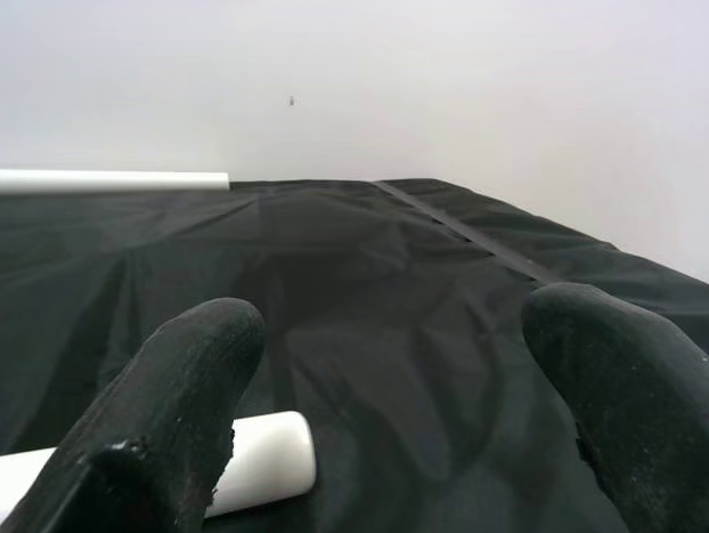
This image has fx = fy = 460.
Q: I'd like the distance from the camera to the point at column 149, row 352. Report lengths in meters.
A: Roughly 0.069 m.
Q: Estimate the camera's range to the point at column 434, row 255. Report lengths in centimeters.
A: About 35.9 cm.
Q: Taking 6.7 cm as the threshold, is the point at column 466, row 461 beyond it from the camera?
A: yes
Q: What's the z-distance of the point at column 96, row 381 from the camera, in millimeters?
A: It's 184 mm away.
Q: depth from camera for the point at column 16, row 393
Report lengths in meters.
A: About 0.174 m.
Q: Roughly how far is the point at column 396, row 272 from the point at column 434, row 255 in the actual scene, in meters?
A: I get 0.054 m.
